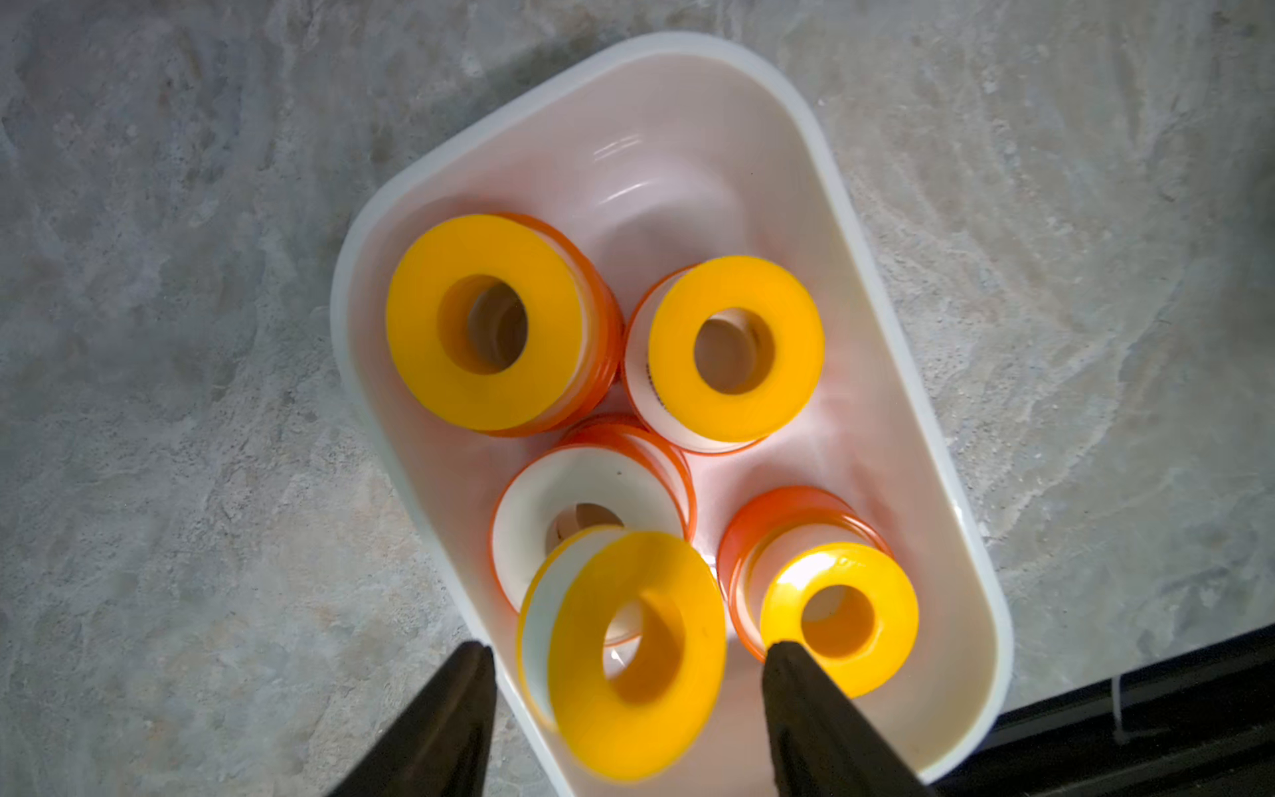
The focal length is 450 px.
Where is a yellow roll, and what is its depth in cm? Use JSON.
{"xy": [746, 286], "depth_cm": 14.8}
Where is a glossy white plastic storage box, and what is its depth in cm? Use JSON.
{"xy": [666, 153], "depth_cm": 18.1}
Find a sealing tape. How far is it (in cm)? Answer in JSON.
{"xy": [520, 396], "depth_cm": 13.5}
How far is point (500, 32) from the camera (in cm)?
19.2
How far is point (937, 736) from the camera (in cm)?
16.0
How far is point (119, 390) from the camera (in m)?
0.216
